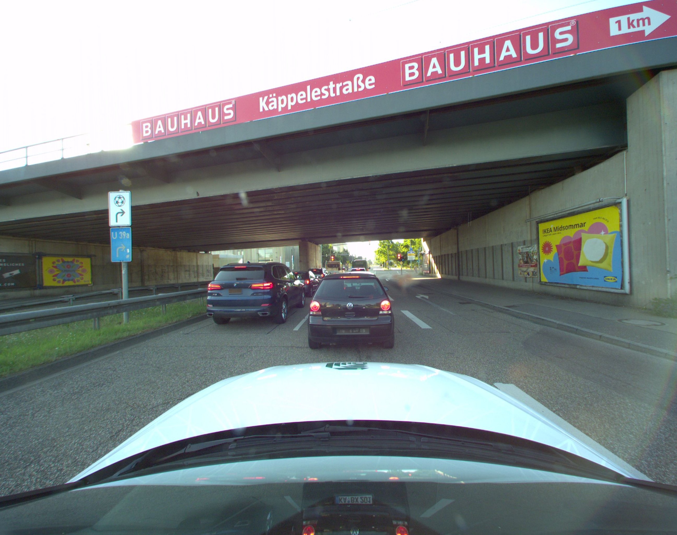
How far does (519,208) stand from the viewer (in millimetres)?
12621

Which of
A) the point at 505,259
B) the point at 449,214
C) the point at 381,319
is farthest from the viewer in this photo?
the point at 449,214

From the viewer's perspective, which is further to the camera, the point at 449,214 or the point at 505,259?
the point at 449,214

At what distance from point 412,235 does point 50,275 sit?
34.9 meters

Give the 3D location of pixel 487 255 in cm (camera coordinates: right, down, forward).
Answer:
(928, -64, 1627)

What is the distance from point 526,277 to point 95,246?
35.9m

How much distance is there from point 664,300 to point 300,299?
1026 centimetres

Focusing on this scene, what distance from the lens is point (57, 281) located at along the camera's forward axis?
2192 centimetres

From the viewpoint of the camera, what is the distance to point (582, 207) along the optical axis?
29.1 feet

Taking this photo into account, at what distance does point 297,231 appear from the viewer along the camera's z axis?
23.7 m

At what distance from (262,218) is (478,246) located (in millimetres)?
14922

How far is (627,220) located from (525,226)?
4980 millimetres

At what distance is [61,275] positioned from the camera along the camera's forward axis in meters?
22.2

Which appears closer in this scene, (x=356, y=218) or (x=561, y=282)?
(x=561, y=282)

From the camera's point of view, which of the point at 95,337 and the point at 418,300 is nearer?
the point at 95,337

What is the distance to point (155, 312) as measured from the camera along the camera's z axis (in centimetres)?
784

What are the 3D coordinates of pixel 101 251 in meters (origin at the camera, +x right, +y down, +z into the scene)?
(-24.50, -1.47, 25.68)

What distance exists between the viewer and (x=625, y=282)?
24.0 ft

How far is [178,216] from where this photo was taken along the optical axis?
15.9 metres

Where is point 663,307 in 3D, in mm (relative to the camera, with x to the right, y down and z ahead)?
(7708, 976, 6100)

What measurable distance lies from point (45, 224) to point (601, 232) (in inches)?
1127

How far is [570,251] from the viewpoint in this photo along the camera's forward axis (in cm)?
933

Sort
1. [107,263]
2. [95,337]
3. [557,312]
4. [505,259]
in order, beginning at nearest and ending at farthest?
[95,337] < [557,312] < [505,259] < [107,263]
